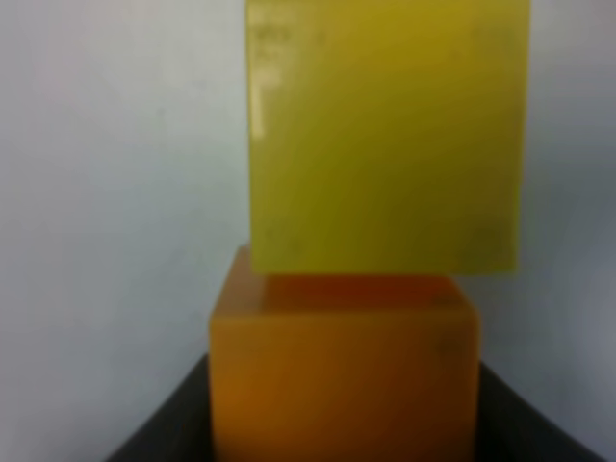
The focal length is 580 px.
Q: Compute the depth of the orange cube @ x=344, y=386 in camera coordinates. Use centimeters. Format: JSON
A: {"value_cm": 9.2}
Q: Checking: how far is point x=114, y=38 from my camera right now? Use centimeters. Format: JSON
A: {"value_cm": 12.2}
Q: At what distance from the camera does point x=138, y=327 appear? Use centimeters. Format: JSON
A: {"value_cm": 13.3}
Q: For this image, determine the depth of the yellow cube @ x=385, y=135. Use centimeters. Format: JSON
A: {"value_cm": 8.5}
Q: Is point x=161, y=324 at a shallower depth than point x=426, y=30? Format: JSON
A: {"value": false}
Q: distance from the yellow cube @ x=385, y=135 to the orange cube @ x=344, y=386? Use centimeters. Format: JSON
A: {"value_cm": 4.0}
